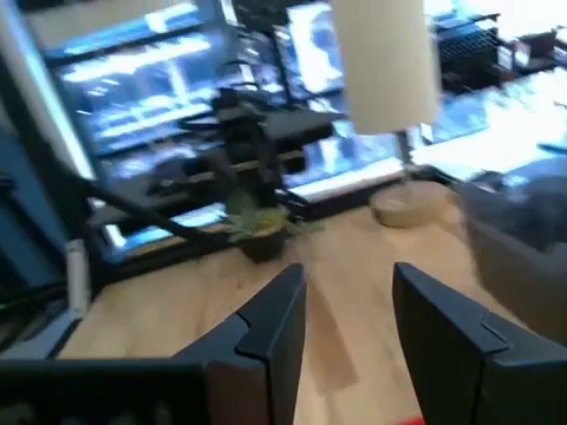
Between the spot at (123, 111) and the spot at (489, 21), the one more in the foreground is the spot at (489, 21).
